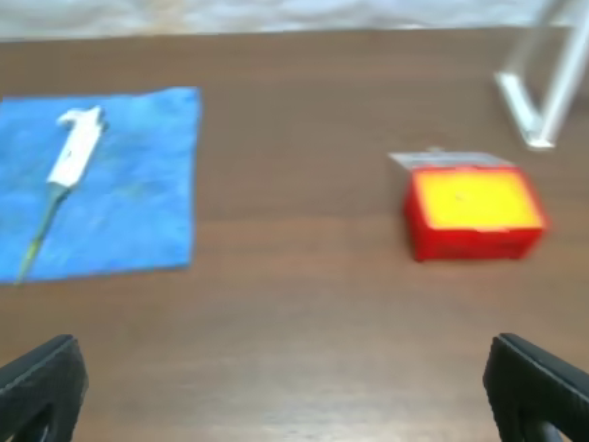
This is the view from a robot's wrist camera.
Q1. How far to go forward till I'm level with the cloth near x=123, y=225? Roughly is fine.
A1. roughly 35 centimeters

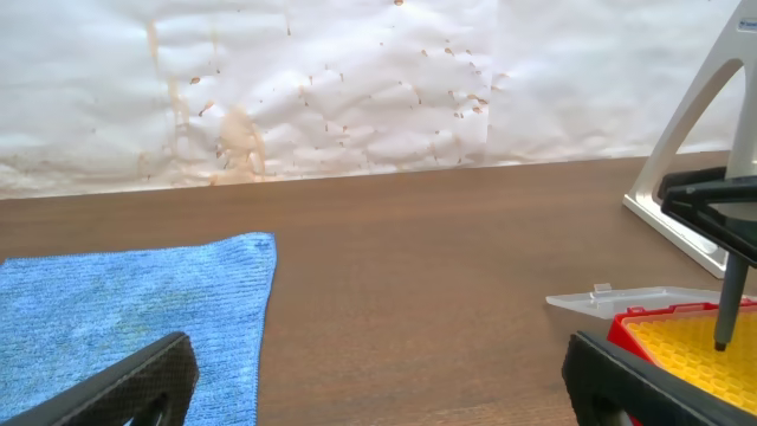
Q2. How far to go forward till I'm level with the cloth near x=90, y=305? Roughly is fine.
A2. roughly 19 centimeters

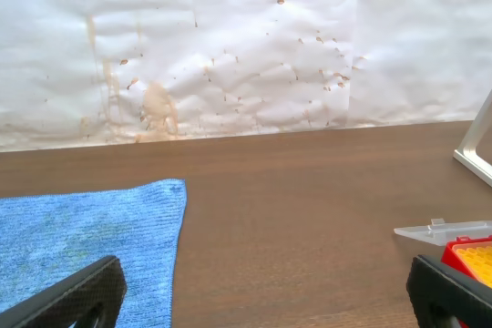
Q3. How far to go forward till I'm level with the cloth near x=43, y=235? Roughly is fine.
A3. roughly 19 centimeters

